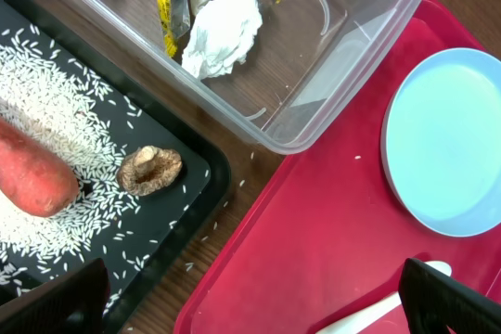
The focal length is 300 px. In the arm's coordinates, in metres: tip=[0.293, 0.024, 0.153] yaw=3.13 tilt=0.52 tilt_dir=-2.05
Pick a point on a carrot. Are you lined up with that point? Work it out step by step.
Carrot: pixel (34, 177)
Going straight down, the gripper lands at: (208, 209)
Offset right in the image: about -0.111 m
Offset up in the image: about 0.027 m
Image right, in the arm's axes = (cos(yaw), sin(yaw)) = (cos(3.13), sin(3.13)) = (-1.000, 0.012)
Image up, in the arm's axes = (-sin(yaw), cos(yaw)) = (-0.012, -1.000)
Move = offset right * image right + offset up * image up = -0.111 * (-1.000, 0.012) + 0.027 * (-0.012, -1.000) = (0.111, -0.028) m
Goal = tip + move = (0.293, 0.024) + (0.111, -0.028) = (0.404, -0.004) m
Distance to move = sqrt(0.111^2 + (-0.028)^2) = 0.114 m
Lined up (within 0.02 m)? 0.114 >= 0.02, so no
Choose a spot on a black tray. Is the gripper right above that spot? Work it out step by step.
Black tray: pixel (160, 129)
Going straight down, the gripper lands at: (208, 209)
Offset right in the image: about -0.039 m
Offset up in the image: about 0.065 m
Image right, in the arm's axes = (cos(yaw), sin(yaw)) = (cos(3.13), sin(3.13)) = (-1.000, 0.012)
Image up, in the arm's axes = (-sin(yaw), cos(yaw)) = (-0.012, -1.000)
Move = offset right * image right + offset up * image up = -0.039 * (-1.000, 0.012) + 0.065 * (-0.012, -1.000) = (0.038, -0.065) m
Goal = tip + move = (0.293, 0.024) + (0.038, -0.065) = (0.331, -0.041) m
Distance to move = sqrt(0.038^2 + (-0.065)^2) = 0.075 m
Lined up (within 0.02 m)? 0.075 >= 0.02, so no
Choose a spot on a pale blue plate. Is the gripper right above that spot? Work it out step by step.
Pale blue plate: pixel (458, 135)
Going straight down, the gripper lands at: (208, 209)
Offset right in the image: about 0.261 m
Offset up in the image: about 0.069 m
Image right, in the arm's axes = (cos(yaw), sin(yaw)) = (cos(3.13), sin(3.13)) = (-1.000, 0.012)
Image up, in the arm's axes = (-sin(yaw), cos(yaw)) = (-0.012, -1.000)
Move = offset right * image right + offset up * image up = 0.261 * (-1.000, 0.012) + 0.069 * (-0.012, -1.000) = (-0.262, -0.066) m
Goal = tip + move = (0.293, 0.024) + (-0.262, -0.066) = (0.031, -0.042) m
Distance to move = sqrt((-0.262)^2 + (-0.066)^2) = 0.270 m
Lined up (within 0.02 m)? 0.270 >= 0.02, so no
